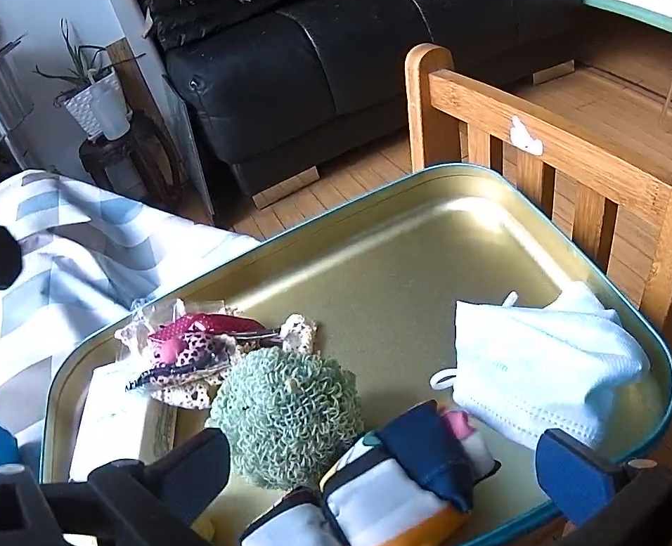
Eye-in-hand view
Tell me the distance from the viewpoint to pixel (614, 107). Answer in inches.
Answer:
Approximately 42 inches.
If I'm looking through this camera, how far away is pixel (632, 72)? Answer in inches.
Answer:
Approximately 46 inches.
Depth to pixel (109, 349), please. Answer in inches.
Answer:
Approximately 12 inches.
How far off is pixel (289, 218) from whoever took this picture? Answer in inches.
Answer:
Approximately 42 inches.
